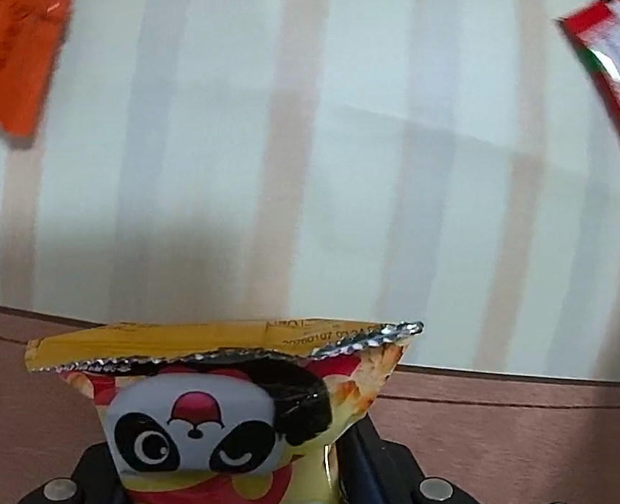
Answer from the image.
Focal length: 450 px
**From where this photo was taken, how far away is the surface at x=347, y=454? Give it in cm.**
8.7

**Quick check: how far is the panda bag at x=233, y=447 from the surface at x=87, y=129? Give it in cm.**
9.6

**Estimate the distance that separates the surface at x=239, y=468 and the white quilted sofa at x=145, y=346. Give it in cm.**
not found

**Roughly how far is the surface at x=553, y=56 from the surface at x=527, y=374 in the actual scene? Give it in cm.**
11.0

